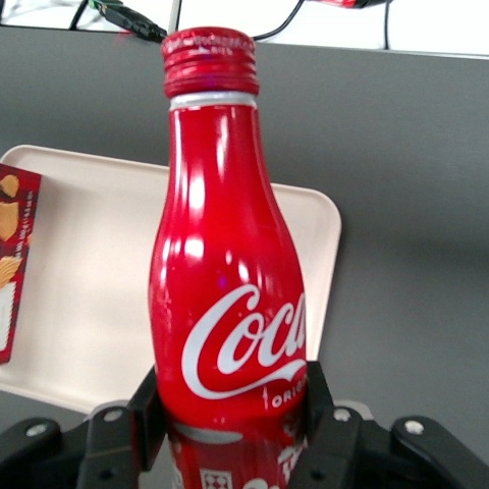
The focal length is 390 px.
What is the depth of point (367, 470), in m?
0.09
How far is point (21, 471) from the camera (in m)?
0.09
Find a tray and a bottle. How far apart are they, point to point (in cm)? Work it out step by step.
Tray: at (82, 348), depth ≈ 40.8 cm
Bottle: at (226, 290), depth ≈ 10.2 cm
Difference in the image plane ≈ 20.0 cm
Depth difference = 40.8 - 10.2 = 30.6 cm
Distance = sqrt(difference in the image plane^2 + depth difference^2) = sqrt(20.0^2 + 30.6^2) = 36.6 cm
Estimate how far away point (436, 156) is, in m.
0.37
